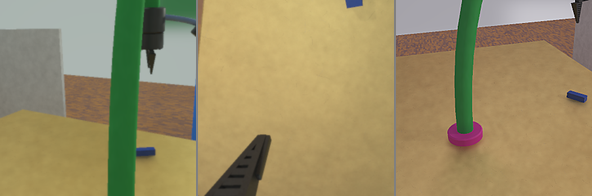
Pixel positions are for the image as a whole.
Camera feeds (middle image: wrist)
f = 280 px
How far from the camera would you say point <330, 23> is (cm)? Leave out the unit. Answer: 36.2
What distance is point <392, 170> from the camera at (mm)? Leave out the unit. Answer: 570
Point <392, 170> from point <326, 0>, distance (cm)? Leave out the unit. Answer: 39.6
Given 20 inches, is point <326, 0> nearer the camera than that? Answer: Yes.
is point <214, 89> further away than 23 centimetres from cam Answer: Yes.
